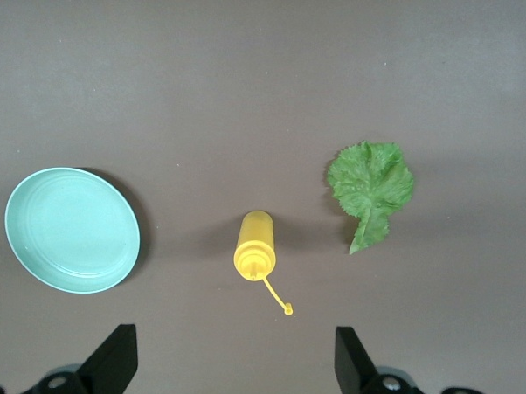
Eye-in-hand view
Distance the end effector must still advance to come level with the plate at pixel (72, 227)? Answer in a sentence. Depth-wise, along the approach, the plate at pixel (72, 227) lies in front of the fingers by 354 millimeters.
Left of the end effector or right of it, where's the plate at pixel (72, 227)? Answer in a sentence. Aligning the TCP with the plate at pixel (72, 227) requires a shift to the left.
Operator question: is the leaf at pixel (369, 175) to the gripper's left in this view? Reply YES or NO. NO
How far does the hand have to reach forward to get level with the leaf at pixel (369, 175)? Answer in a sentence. The remaining forward travel before the fingers are even with the leaf at pixel (369, 175) is 326 millimeters.
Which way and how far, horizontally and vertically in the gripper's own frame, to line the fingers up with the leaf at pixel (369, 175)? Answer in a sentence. It's 167 millimeters to the right and 73 millimeters up in the gripper's frame.
